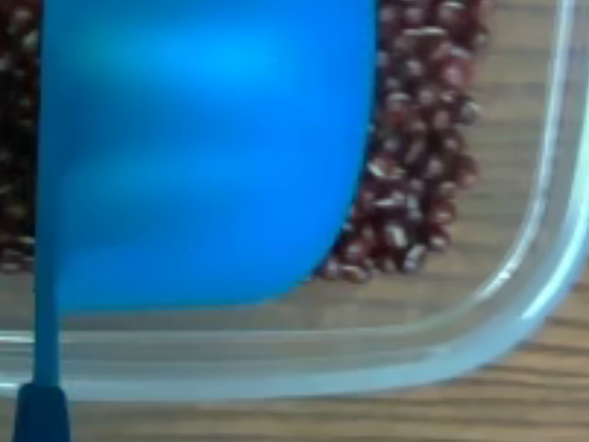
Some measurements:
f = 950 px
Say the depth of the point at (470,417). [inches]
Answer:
11.7 inches.
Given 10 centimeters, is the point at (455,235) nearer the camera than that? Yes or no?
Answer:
No.
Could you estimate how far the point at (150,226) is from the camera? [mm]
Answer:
131 millimeters.
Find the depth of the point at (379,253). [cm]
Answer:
22.2 centimeters.
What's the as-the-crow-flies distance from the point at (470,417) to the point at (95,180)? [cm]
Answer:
19.7 centimeters.
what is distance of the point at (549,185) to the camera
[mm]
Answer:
205 millimeters.
